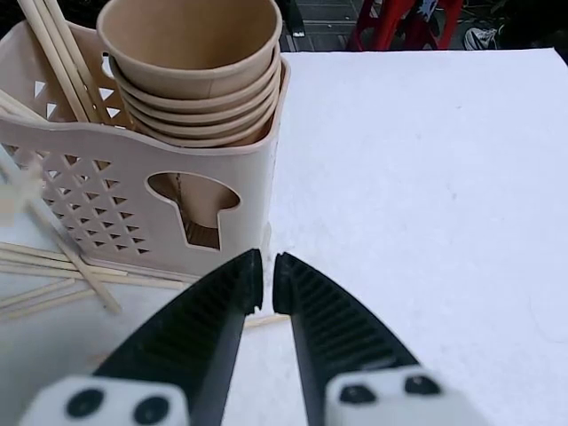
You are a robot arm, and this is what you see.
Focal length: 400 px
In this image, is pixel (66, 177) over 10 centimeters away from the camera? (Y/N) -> Y.
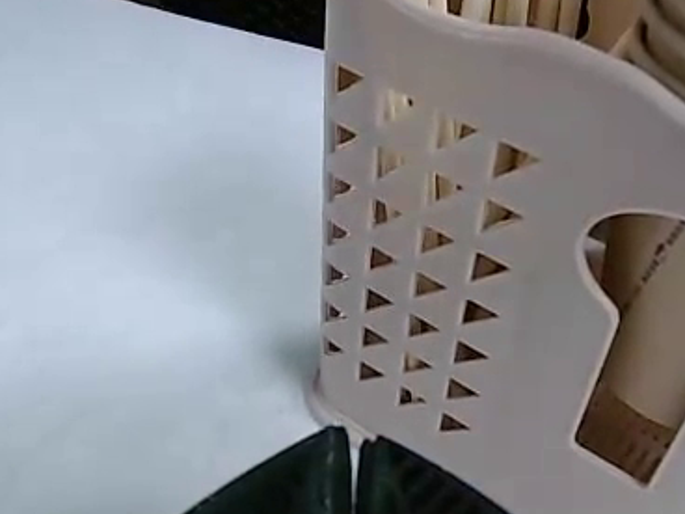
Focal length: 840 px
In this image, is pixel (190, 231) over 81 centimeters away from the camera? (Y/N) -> N.
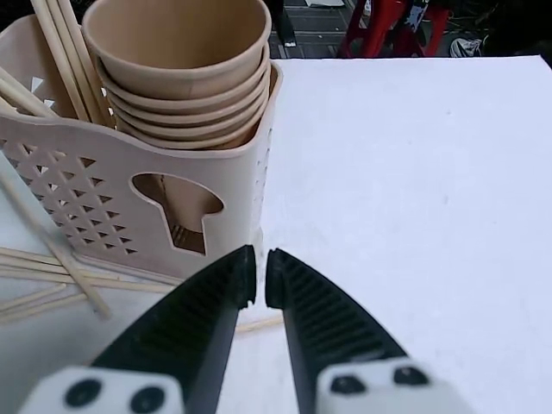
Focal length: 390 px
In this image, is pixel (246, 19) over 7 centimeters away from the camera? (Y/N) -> Y.
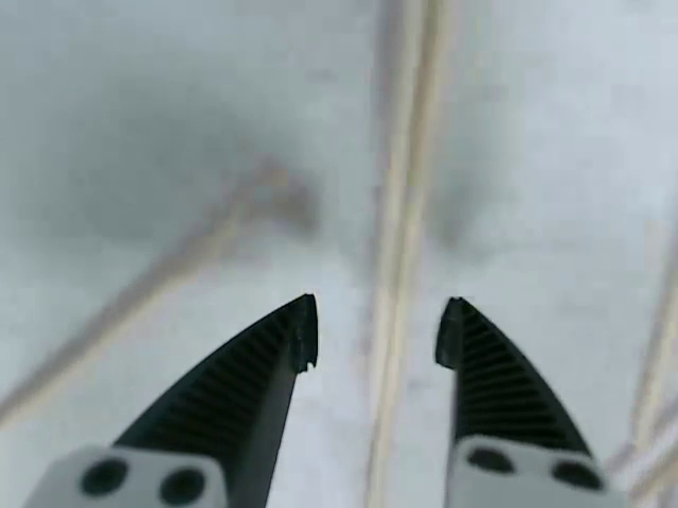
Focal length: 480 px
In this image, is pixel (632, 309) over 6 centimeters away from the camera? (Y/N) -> Y.
